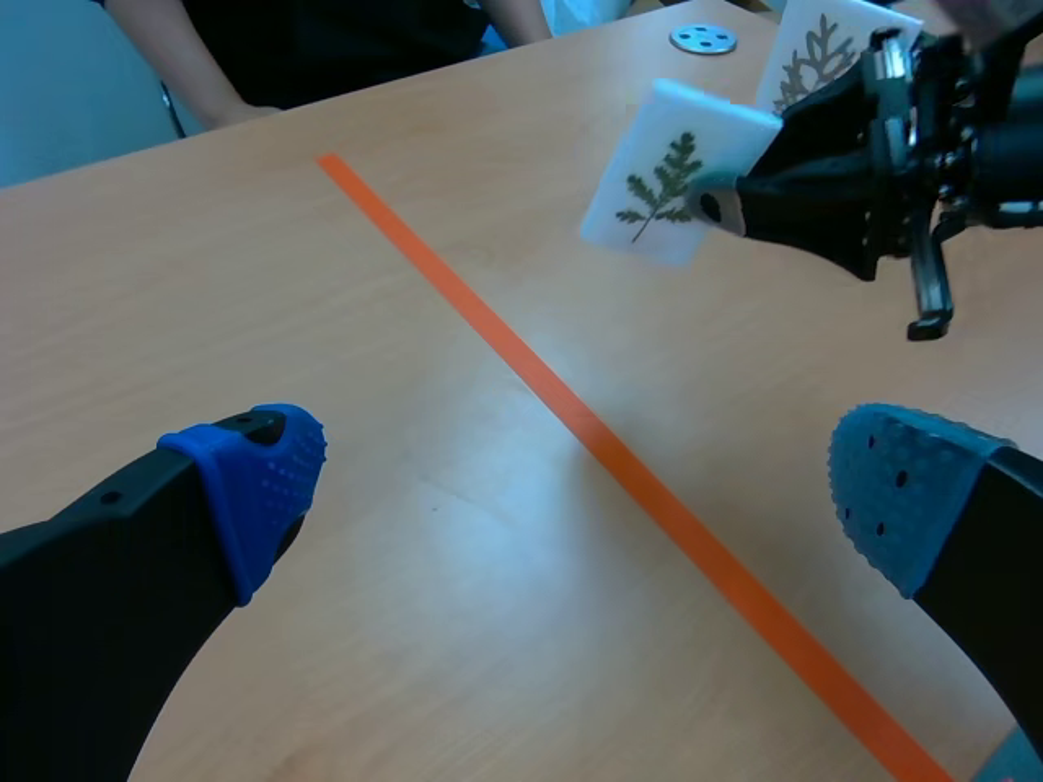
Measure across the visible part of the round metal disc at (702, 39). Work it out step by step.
Real span ~ 8.0 cm
Opposite edges: (670, 39), (737, 39)
Span in the image = 737 - 670 = 67 px
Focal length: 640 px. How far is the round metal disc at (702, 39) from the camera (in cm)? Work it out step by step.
Depth = focal length * real span / span in the image = 640 * 8.0 / 67 = 76.4 cm
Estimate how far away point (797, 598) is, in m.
0.318
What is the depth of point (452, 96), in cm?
62.4
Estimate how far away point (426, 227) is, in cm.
49.4
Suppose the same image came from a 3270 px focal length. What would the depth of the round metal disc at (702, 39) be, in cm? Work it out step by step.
Depth = focal length * real span / span in the image = 3270 * 8.0 / 67 = 390.4 cm
